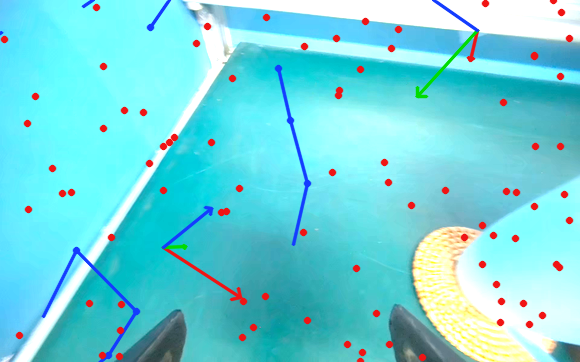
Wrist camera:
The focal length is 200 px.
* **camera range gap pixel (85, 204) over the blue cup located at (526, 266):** 9 centimeters
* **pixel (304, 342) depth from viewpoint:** 16 centimeters
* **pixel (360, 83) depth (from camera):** 30 centimeters
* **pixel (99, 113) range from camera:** 21 centimeters
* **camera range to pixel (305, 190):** 22 centimeters
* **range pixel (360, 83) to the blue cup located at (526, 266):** 27 centimeters
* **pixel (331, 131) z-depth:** 26 centimeters
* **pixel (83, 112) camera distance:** 19 centimeters
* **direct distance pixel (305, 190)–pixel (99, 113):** 22 centimeters
